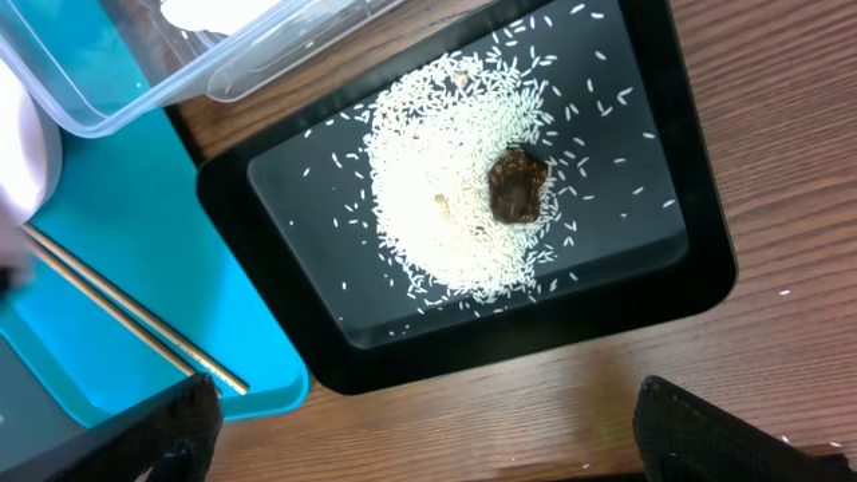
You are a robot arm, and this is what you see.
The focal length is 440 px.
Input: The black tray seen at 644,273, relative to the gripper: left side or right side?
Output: Right
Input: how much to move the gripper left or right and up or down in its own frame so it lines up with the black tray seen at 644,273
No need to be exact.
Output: 14 cm right, 6 cm down
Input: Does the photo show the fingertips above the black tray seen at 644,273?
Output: No
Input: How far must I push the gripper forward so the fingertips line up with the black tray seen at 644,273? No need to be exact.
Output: 16 cm
